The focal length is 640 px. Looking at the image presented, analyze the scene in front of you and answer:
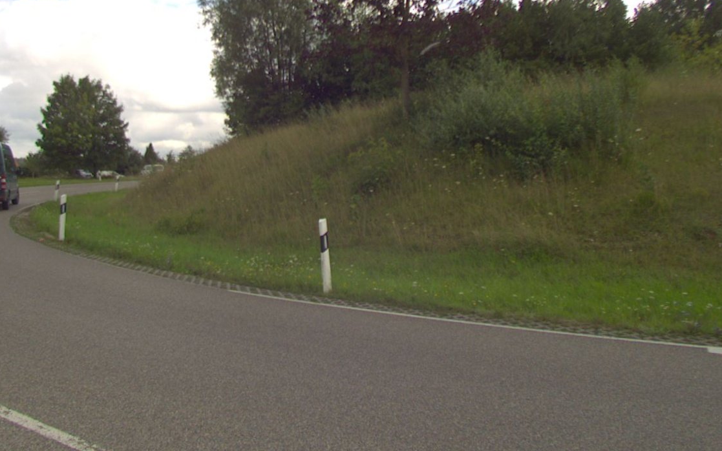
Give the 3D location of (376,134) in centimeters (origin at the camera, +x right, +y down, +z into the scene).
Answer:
(40, -246, 1810)

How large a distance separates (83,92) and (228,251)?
57.9m

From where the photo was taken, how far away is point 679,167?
13.9 m

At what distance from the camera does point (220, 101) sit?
28270 millimetres

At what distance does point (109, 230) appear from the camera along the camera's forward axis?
59.6ft

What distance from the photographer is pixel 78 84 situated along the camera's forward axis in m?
64.0

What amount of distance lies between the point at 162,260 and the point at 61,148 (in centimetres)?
5672

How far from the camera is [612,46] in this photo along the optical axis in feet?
85.5

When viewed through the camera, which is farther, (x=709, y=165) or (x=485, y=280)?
(x=709, y=165)

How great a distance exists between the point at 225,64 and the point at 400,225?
587 inches

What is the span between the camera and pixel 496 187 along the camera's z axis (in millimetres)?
14089

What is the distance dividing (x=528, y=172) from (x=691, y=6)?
35.4 m

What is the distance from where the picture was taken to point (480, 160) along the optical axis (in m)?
14.8

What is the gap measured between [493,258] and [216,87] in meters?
19.1

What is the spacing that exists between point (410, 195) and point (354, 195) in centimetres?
136

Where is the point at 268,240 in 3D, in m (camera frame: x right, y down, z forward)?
(-2.12, 0.33, 14.66)

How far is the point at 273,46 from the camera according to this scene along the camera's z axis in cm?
2549

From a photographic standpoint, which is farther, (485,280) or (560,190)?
(560,190)

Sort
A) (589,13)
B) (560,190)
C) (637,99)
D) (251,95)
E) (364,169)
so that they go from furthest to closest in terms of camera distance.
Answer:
1. (251,95)
2. (589,13)
3. (637,99)
4. (364,169)
5. (560,190)

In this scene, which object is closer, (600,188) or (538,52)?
(600,188)

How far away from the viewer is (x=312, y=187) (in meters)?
15.9

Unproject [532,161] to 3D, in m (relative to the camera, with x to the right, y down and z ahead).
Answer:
(3.49, -1.31, 14.04)

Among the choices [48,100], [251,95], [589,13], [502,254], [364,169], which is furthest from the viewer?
[48,100]
